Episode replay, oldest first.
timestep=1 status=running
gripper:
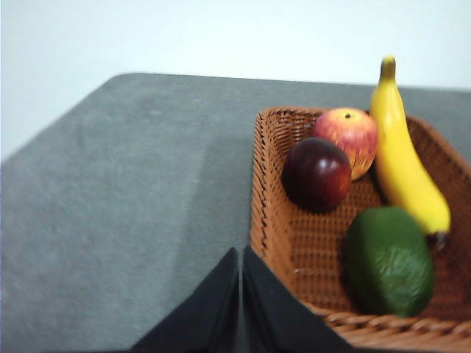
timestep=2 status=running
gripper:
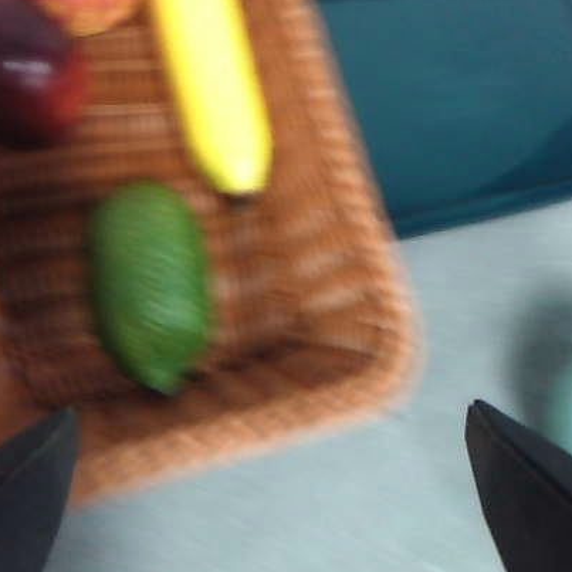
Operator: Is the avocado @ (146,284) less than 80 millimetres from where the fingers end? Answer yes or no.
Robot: No
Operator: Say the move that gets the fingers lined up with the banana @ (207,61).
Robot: Translate 32 millimetres left and 56 millimetres up.
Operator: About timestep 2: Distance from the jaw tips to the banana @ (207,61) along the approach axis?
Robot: 209 millimetres from the fingertips.
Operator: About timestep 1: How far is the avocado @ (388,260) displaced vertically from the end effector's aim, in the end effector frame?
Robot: That's 52 millimetres down, gripper frame.
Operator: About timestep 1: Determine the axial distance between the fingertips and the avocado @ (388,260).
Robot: 74 millimetres ahead.
